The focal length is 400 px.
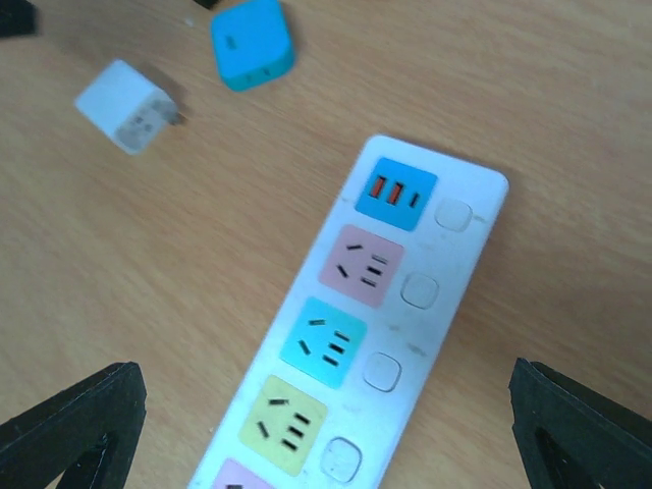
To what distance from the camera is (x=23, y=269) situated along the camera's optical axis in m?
0.284

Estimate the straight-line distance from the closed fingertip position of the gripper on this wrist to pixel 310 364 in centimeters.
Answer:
9.8

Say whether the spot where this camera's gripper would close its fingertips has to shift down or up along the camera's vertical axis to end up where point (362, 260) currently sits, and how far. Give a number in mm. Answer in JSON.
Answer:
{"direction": "up", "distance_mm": 24}

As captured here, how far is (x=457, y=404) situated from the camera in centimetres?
19.8

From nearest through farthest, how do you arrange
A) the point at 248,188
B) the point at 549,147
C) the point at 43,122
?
the point at 549,147 < the point at 248,188 < the point at 43,122

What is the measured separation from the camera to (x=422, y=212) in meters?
0.201

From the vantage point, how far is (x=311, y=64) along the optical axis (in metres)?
0.284

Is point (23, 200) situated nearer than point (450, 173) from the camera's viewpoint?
No

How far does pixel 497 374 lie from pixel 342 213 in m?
0.112

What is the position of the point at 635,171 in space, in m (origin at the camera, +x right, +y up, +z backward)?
(0.168, 0.038, -0.213)

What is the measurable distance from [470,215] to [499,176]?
0.083 feet

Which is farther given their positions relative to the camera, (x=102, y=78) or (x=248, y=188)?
(x=102, y=78)

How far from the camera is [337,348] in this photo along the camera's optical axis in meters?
0.190

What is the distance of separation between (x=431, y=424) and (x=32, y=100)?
396 millimetres

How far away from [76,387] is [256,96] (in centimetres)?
24.7

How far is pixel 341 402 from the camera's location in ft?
0.596

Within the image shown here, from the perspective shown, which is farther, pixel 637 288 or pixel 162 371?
pixel 162 371

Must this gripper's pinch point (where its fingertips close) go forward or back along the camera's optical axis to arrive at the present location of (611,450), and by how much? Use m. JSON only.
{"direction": "back", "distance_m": 0.033}

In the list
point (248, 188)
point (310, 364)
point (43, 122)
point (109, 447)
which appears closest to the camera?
point (109, 447)

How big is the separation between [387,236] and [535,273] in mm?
82

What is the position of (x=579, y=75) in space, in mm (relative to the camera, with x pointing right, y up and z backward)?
(154, 99, -238)

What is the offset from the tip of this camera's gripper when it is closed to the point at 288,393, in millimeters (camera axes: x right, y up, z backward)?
(-17, -38, -93)

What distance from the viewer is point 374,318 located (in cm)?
19.0

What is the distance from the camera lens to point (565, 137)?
22.8 cm

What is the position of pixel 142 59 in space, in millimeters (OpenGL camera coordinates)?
(-148, 149, -324)

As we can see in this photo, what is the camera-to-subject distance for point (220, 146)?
279mm

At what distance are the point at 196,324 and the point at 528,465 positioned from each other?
0.648 feet
